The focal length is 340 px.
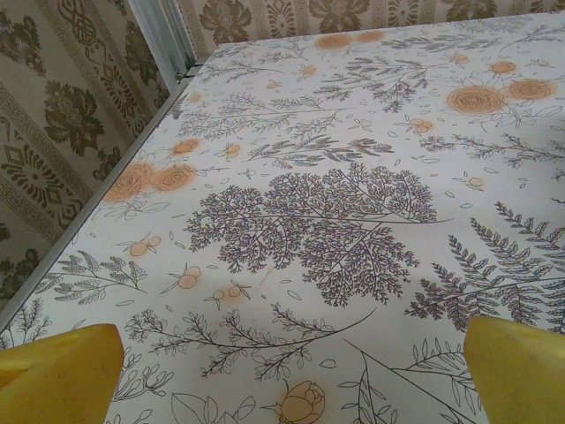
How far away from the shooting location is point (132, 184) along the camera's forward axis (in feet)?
0.883

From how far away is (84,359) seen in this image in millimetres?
79

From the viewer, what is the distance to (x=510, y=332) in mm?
79

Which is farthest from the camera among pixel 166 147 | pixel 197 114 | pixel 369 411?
pixel 197 114

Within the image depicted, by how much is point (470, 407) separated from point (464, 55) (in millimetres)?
299

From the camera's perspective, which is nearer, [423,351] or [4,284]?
[423,351]

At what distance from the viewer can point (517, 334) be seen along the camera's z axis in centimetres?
7.8

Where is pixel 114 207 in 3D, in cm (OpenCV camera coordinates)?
(-12.7, -0.4, 25.4)

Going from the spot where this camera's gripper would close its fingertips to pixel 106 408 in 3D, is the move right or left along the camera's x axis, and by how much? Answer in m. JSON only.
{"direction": "left", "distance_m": 0.049}

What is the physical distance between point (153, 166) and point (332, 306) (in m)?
0.190

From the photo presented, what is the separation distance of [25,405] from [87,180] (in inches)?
12.98

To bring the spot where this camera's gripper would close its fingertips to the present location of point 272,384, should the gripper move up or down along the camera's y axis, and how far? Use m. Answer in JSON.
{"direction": "down", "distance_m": 0.042}

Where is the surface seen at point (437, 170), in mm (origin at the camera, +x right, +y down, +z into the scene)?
(98, -27, 221)

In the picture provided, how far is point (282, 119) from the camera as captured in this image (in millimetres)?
293

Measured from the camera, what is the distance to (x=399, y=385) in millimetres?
143

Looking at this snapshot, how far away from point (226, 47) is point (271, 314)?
14.40 inches

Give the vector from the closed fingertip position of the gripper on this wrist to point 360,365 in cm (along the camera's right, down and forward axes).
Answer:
(3.1, 3.3, 5.7)

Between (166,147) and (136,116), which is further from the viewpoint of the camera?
(136,116)

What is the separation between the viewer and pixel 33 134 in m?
0.292

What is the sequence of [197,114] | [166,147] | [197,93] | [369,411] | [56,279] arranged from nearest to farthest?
[369,411]
[56,279]
[166,147]
[197,114]
[197,93]

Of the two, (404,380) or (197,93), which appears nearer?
(404,380)

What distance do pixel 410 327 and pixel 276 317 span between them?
6.4cm

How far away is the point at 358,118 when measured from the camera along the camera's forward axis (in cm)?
27.5

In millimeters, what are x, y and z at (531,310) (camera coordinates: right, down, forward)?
(111, 44, 153)

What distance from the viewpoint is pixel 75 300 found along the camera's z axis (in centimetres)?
20.2

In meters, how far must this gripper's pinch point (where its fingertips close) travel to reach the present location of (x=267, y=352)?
0.076

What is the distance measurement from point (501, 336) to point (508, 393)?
0.041 ft
